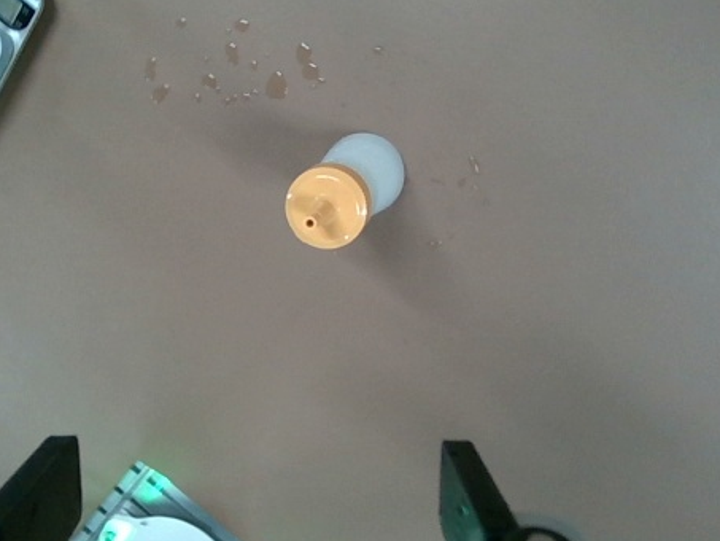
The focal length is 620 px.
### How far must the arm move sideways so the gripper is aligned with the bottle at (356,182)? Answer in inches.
1.7 to the right

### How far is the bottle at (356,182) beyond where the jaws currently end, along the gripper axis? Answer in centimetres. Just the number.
22.6

